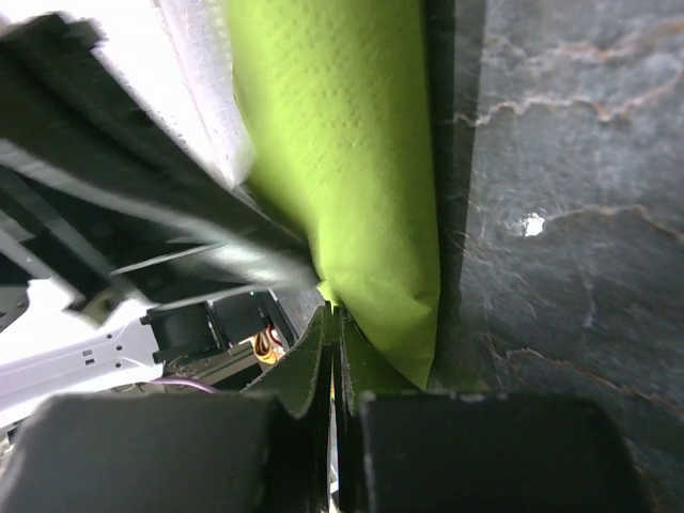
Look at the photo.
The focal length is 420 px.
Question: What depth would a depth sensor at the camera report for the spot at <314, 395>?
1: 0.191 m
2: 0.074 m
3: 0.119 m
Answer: 2

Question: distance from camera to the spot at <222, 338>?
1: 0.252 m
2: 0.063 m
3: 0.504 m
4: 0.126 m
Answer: 3

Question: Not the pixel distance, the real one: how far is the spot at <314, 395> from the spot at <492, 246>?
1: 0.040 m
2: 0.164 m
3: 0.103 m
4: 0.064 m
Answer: 1

